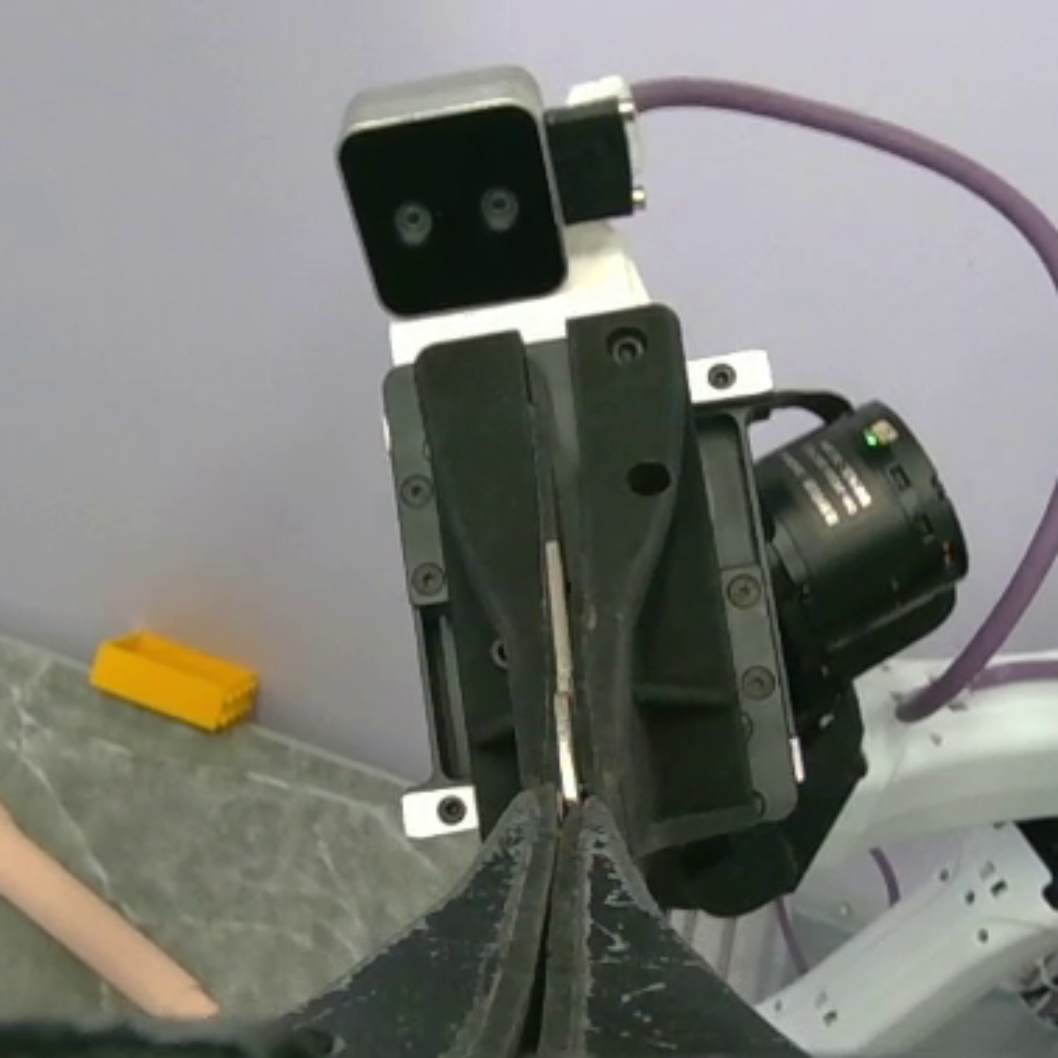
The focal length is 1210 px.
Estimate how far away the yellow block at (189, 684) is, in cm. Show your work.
Physical size ≈ 11.6 cm
Edges: (95, 650), (253, 708)
Apparent size = √((253 - 95)² + (708 - 650)²) = 168 px
Depth = focal length × physical size / apparent size = 1210 × 11.6 / 168 = 83.5 cm
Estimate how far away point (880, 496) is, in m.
0.31
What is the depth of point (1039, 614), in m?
0.79
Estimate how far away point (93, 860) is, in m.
0.78
